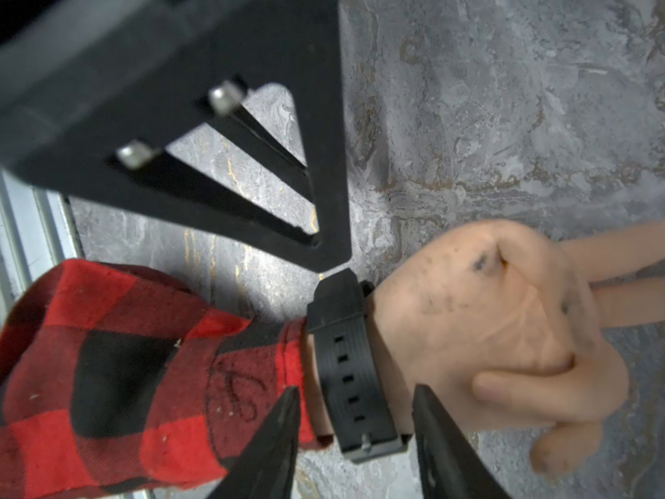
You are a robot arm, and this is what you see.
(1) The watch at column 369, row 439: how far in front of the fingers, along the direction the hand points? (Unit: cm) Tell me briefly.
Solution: Close to 0.6 centimeters.
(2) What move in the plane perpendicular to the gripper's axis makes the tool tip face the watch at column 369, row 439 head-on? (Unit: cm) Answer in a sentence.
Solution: You'd go 0.4 centimeters to the right and 2.8 centimeters down.
